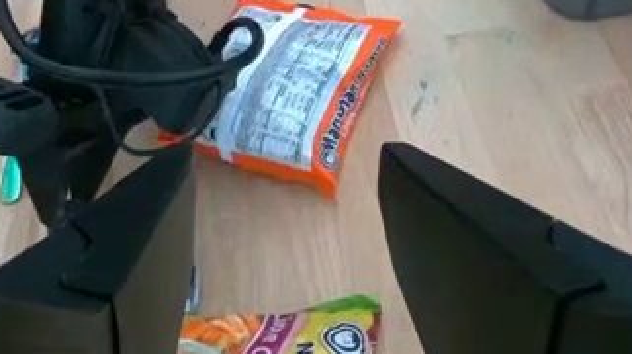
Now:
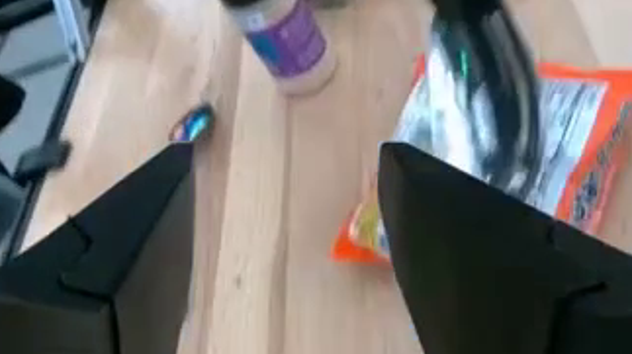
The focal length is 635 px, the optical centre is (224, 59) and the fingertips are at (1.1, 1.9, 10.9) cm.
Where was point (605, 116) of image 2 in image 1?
[366, 48]
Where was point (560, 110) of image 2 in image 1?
[336, 42]
